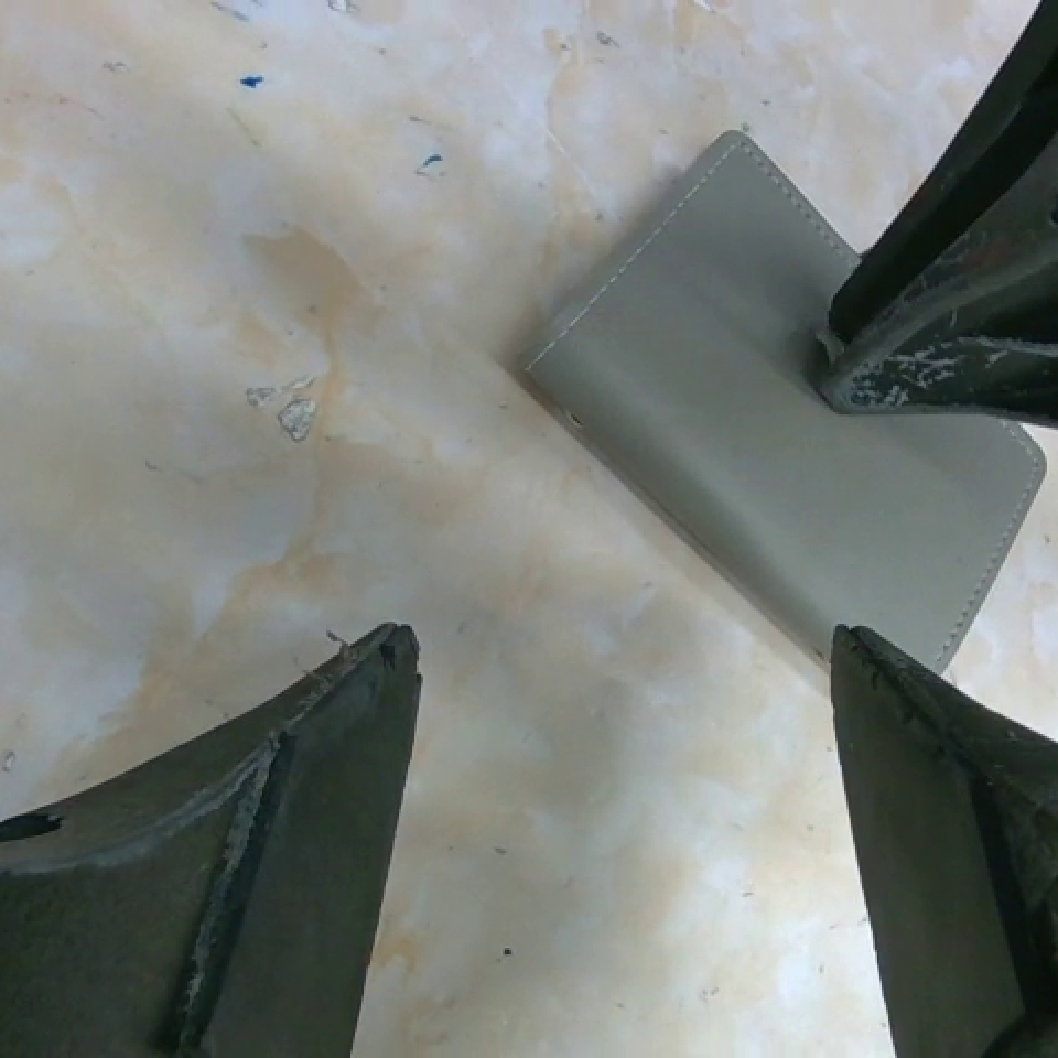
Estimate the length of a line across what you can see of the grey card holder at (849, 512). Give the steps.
Real span ≈ 10.7 cm
Edge pixels: (621, 244), (980, 603)
Span in pixels = sqrt((980 - 621)^2 + (603 - 244)^2) = 508 px
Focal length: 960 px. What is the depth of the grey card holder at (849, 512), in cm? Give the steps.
Distance from the camera = focal length * real span / span in pixels = 960 * 10.7 / 508 = 20.2 cm
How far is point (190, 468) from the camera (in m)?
0.155
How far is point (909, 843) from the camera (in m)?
0.109
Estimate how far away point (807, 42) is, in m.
0.231
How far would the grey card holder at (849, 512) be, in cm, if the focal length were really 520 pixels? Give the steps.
Distance from the camera = focal length * real span / span in pixels = 520 * 10.7 / 508 = 11.0 cm
